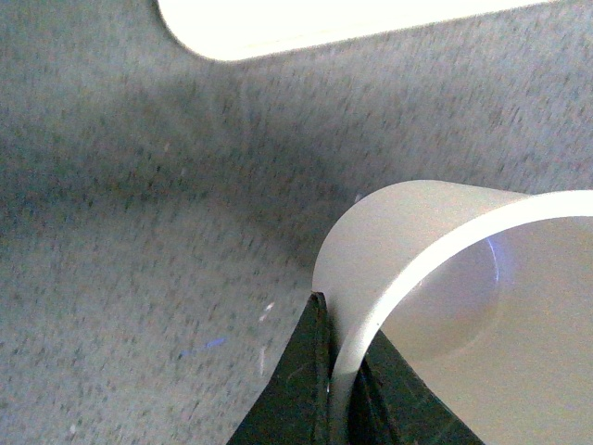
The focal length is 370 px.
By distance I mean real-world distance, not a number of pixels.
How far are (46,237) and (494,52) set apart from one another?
0.276 meters

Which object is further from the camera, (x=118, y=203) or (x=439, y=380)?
(x=118, y=203)

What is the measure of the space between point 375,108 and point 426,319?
0.399 ft

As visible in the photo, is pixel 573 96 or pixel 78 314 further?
pixel 573 96

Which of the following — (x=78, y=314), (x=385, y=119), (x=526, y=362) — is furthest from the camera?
(x=385, y=119)

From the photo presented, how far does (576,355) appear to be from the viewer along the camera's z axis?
118 millimetres

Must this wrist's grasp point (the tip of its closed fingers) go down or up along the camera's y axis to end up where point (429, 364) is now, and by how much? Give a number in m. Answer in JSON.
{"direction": "down", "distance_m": 0.036}

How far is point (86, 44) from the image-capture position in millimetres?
193

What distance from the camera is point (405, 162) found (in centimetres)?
21.5

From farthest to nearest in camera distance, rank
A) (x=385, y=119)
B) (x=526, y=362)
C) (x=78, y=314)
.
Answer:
(x=385, y=119) > (x=78, y=314) > (x=526, y=362)

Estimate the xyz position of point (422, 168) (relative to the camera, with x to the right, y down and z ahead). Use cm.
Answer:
(7.4, -3.5, 21.6)

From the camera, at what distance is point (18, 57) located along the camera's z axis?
18.8 centimetres

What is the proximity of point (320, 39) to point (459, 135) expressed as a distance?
99 millimetres

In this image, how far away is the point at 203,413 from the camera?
7.70 inches

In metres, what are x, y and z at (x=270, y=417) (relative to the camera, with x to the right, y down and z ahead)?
(-0.004, 0.031, 0.060)

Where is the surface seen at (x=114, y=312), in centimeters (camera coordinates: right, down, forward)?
(-9.4, 4.4, 19.0)

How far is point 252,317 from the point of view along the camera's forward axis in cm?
20.0

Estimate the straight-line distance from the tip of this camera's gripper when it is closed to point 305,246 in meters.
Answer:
0.105

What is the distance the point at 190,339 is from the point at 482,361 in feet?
0.456

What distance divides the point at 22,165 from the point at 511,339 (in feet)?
0.786

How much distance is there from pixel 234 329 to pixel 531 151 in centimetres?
20.7

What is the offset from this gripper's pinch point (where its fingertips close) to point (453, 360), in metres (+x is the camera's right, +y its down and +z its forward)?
(0.057, 0.034, 0.051)

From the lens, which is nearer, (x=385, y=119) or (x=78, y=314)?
(x=78, y=314)

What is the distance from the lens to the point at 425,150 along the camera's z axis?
217mm

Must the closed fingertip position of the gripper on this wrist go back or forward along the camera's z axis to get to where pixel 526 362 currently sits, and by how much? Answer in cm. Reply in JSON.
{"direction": "forward", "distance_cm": 3.1}

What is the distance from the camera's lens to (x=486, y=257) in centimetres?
15.7

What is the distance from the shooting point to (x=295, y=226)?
0.205m
